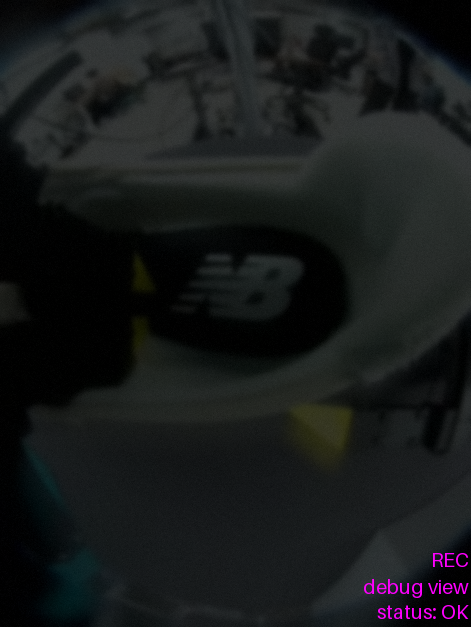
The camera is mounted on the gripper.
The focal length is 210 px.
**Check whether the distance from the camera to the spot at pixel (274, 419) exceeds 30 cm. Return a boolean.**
False

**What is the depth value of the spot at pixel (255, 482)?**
9.7 cm.

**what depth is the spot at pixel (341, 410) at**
7.0 cm.

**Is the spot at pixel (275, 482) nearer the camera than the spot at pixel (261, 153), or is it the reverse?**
The spot at pixel (275, 482).

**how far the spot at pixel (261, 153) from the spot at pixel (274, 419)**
21.8 cm.

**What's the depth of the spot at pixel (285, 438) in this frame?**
10.3 cm.

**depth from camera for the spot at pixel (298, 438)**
10.1 cm.

